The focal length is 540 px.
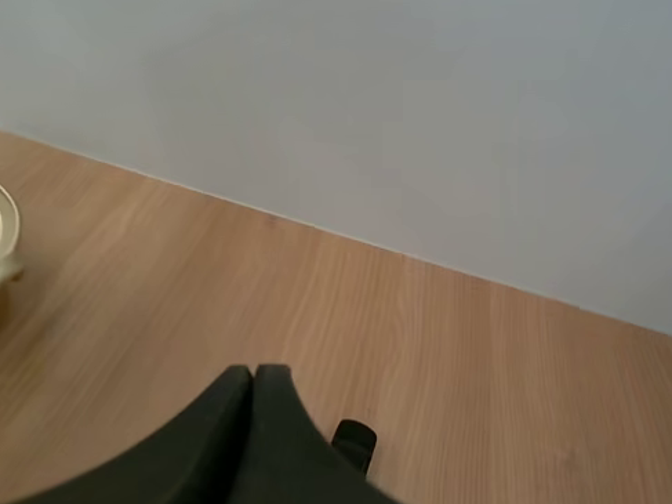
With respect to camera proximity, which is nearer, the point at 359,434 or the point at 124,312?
the point at 359,434

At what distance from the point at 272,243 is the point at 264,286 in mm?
54

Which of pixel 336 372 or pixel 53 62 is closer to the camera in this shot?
pixel 336 372

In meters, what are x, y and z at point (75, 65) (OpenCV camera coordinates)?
(-0.230, -0.165, 0.458)

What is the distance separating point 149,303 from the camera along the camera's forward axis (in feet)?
1.344

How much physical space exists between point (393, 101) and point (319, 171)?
0.096 m

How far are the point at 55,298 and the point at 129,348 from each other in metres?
0.073

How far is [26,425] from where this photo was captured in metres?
0.322

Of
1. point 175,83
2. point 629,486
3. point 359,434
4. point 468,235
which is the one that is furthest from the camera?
point 468,235

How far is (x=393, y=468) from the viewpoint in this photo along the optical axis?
1.164ft

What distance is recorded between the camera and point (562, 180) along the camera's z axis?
43.2 cm

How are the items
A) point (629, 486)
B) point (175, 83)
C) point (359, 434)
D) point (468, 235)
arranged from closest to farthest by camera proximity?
point (359, 434)
point (629, 486)
point (175, 83)
point (468, 235)

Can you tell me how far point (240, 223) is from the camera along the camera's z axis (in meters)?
0.500

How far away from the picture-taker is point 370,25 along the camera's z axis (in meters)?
0.384

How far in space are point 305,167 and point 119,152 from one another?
7.43 inches

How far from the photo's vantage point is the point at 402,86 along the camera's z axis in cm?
40.9

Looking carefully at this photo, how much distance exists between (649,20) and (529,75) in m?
0.078

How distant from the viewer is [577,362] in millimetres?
460

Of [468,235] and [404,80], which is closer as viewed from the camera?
[404,80]

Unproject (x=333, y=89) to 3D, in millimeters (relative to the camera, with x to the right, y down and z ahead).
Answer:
(-3, -130, 422)

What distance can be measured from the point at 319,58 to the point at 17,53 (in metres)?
0.280

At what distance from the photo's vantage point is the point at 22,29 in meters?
0.445

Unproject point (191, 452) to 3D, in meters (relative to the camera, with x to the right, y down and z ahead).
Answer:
(-0.020, 0.027, 0.073)
